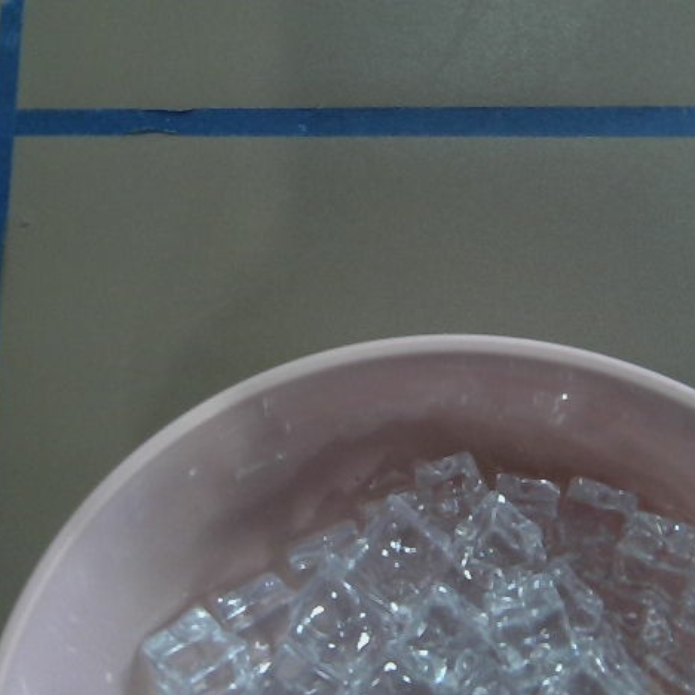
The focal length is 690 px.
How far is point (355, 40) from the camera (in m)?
0.242
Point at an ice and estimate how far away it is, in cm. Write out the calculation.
Position in the image: (199, 661)
Endpoints: (154, 677), (243, 643)
Size in the image = √((243 - 154)² + (677 - 643)²) = 95 px
Actual size ≈ 2.6 cm
Distance from the camera = focal length × actual size / size in the image = 690 × 2.6 / 95 = 18.9 cm
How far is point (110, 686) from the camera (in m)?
0.181
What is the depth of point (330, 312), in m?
0.239
